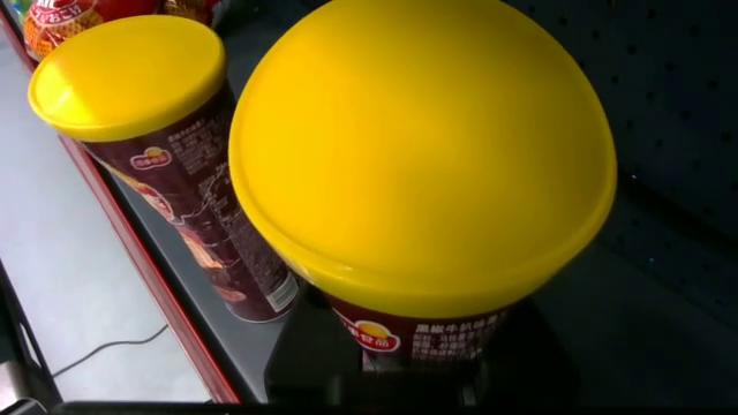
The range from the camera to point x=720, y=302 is 0.263 m.
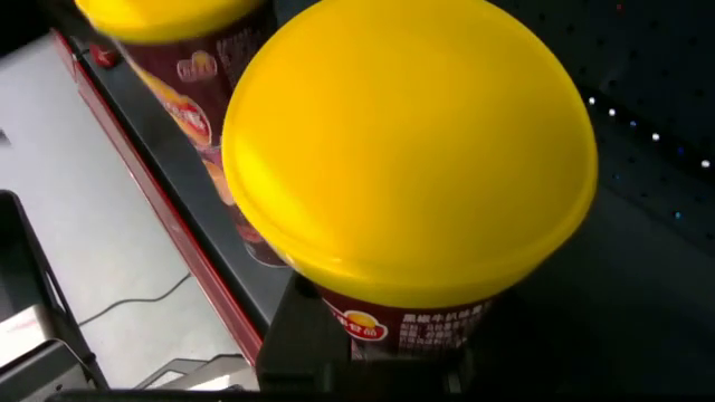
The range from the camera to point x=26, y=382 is 0.372 m.
